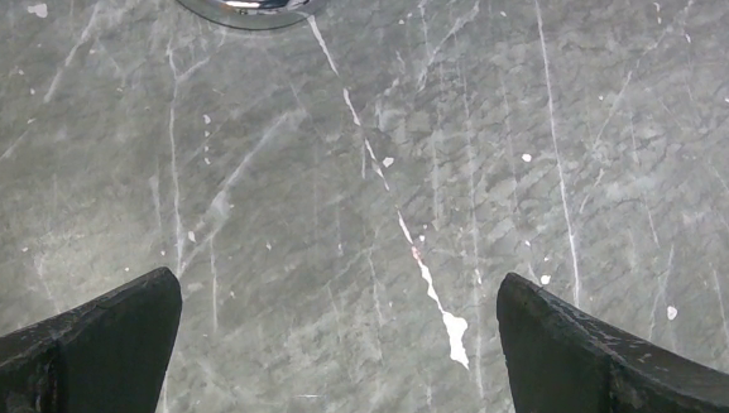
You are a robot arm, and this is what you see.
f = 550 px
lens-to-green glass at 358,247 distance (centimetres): green glass not found
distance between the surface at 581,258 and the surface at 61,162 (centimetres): 36.5
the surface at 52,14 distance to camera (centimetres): 36.7
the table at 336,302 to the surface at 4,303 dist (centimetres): 19.4
